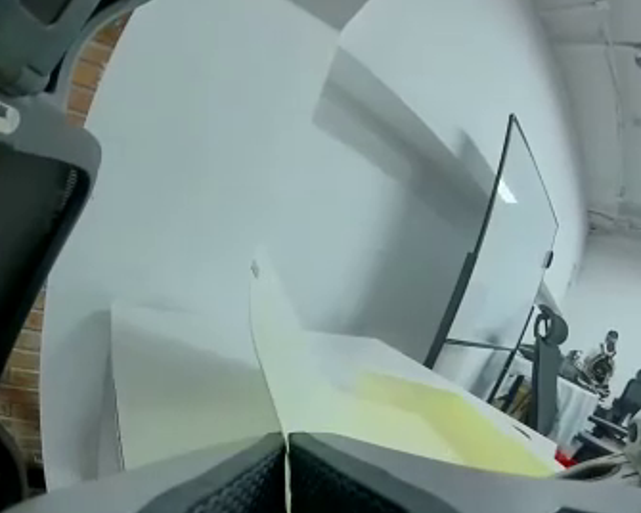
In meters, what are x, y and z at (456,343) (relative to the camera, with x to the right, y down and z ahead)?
(0.530, 0.323, 1.043)

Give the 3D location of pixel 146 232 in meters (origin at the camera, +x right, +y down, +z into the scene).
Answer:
(-0.311, -0.050, 0.464)

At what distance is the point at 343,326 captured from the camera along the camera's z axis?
3.573 feet

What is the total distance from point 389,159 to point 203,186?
73.0cm

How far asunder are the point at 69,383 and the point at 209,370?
349mm

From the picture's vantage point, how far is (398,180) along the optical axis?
108.5cm

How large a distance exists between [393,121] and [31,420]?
1419 mm

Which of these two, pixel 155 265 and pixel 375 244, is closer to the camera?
pixel 155 265

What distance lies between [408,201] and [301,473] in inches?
45.54

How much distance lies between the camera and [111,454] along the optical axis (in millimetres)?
413

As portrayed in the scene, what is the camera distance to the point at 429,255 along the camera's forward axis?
1317 millimetres

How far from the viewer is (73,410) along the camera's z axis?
407mm

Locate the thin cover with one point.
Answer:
(276,364)

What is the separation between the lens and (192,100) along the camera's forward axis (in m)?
0.464

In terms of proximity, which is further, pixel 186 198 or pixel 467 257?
pixel 467 257

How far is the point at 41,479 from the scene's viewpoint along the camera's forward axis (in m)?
0.463

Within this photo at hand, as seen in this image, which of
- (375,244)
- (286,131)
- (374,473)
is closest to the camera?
(374,473)

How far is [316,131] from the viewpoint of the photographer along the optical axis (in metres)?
0.831
